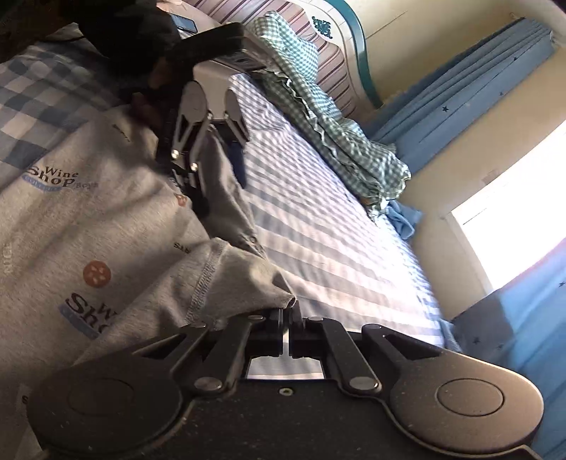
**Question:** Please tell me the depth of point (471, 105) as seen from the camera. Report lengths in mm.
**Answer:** About 1075 mm from the camera.

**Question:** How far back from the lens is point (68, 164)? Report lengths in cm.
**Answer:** Depth: 14.6 cm.

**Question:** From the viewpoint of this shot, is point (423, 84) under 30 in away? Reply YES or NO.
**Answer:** NO

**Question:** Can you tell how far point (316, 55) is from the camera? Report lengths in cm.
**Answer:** It's about 105.1 cm away.

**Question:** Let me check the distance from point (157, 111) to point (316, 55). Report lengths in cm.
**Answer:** Looks like 117.0 cm.

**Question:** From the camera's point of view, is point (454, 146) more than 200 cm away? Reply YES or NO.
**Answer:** NO

